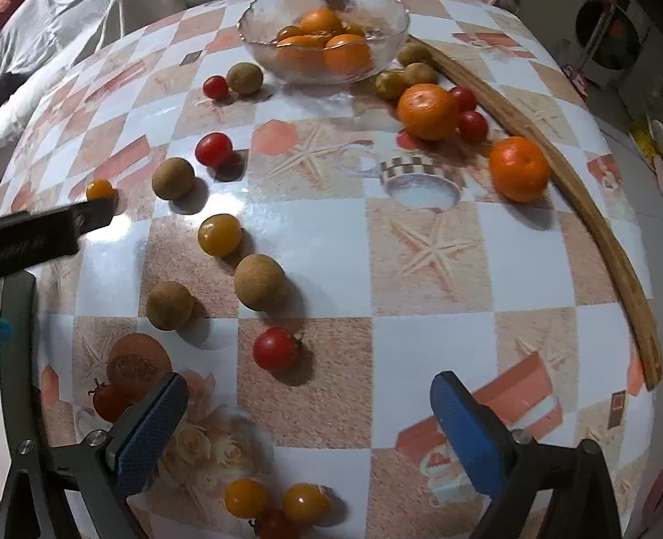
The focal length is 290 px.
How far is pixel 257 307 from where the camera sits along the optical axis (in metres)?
0.13

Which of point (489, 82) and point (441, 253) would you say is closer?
point (441, 253)

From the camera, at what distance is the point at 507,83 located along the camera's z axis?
185mm

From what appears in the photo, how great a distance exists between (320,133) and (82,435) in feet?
0.85

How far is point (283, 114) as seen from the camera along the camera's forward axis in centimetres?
17.6

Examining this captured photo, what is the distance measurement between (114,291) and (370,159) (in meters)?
0.18

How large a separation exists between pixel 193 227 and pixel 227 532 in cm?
17.9

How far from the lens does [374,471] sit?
115mm

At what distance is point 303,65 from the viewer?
0.496ft

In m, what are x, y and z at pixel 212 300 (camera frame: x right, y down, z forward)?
(-0.062, 0.016, 0.142)

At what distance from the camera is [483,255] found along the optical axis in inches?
5.65

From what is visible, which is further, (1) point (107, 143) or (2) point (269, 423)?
(1) point (107, 143)

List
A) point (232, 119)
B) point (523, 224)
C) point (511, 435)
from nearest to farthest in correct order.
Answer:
point (511, 435) < point (523, 224) < point (232, 119)

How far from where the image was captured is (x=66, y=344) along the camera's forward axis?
0.14 metres

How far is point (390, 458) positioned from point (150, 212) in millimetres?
199

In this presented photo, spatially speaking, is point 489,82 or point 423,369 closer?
point 423,369

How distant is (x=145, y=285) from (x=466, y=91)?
9.37 inches

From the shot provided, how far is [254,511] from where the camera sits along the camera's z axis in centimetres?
9.7

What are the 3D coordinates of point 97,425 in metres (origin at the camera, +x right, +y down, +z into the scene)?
(-0.149, 0.098, 0.122)

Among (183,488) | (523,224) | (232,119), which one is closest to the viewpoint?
(183,488)

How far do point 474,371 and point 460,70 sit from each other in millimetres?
215

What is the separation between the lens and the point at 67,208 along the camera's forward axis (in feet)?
0.26

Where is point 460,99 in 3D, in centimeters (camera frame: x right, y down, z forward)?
(8.5, -11.2, 15.4)
